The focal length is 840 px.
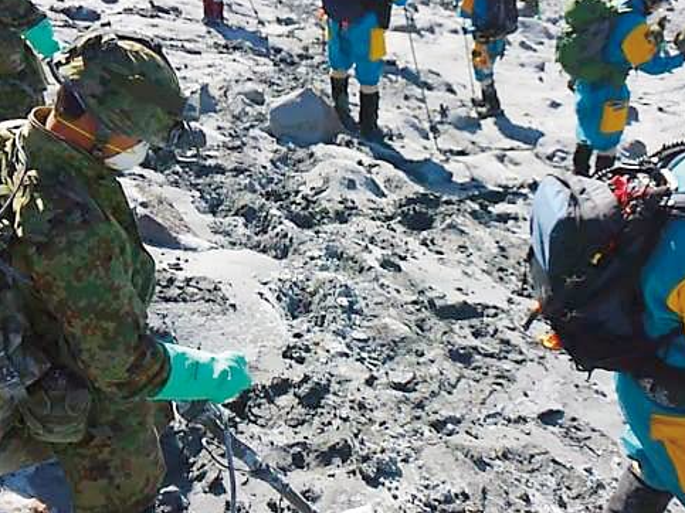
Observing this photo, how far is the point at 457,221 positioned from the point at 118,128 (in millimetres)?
4740

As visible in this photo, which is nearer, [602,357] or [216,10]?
[602,357]

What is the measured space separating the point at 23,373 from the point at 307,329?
267cm

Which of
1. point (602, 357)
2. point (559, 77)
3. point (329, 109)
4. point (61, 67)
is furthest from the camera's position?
point (559, 77)

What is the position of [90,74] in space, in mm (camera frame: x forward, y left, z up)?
(2571, 756, 550)

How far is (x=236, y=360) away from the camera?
10.2 feet

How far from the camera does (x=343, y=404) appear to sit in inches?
181

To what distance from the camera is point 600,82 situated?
23.2ft

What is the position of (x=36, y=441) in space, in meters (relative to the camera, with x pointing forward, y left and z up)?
(3.08, 1.08, -0.65)

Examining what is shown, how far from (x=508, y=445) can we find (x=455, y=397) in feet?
1.56

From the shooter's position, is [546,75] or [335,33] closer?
[335,33]

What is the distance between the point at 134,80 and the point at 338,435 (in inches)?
94.1

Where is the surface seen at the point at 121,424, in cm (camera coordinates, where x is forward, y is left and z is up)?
(303, 77, -59)

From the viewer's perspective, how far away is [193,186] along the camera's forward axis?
7.07 meters

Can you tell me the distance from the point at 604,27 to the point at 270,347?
4050 mm

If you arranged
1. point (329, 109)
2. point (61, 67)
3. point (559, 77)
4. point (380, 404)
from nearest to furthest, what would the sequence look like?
point (61, 67) < point (380, 404) < point (329, 109) < point (559, 77)

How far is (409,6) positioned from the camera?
45.8 ft

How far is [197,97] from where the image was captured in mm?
8415

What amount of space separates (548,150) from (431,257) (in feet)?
10.8

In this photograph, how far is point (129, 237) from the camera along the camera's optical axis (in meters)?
2.96

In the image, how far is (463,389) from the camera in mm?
4922

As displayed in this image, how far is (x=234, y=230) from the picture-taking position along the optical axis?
652 cm

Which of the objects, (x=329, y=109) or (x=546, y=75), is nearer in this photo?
(x=329, y=109)
